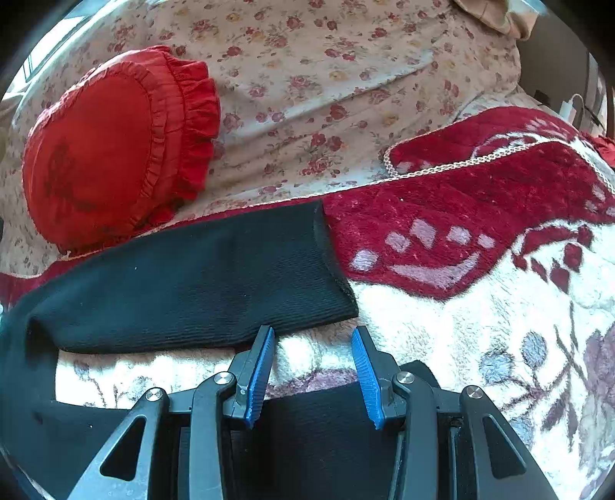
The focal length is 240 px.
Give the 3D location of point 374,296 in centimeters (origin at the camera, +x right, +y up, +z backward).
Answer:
(4.0, -1.5, -13.9)

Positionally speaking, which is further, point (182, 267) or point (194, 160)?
point (194, 160)

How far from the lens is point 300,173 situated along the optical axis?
328mm

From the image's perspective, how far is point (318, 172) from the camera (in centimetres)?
32.5

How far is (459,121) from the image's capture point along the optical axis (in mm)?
256

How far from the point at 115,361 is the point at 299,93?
376 millimetres

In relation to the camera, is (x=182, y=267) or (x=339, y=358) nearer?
(x=339, y=358)

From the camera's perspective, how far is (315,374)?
11.3cm

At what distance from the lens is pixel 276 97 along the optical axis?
0.268 m

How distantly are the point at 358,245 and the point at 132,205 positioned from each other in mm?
286

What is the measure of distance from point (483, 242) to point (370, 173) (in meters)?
0.205

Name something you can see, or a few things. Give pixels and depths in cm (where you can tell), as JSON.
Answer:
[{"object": "plush blanket", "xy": [461, 327], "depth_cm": 12.0}, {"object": "floral sheet", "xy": [346, 77], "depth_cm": 26.3}, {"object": "red heart-shaped ruffled cushion", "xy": [115, 150]}]

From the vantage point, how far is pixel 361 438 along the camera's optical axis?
0.081m

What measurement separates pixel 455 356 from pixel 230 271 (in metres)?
0.149

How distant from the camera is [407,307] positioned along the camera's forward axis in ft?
0.434

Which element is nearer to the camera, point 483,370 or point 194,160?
point 483,370

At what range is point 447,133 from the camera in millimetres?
262

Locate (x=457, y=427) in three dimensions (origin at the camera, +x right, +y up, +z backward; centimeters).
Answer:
(5.2, -5.5, -5.7)
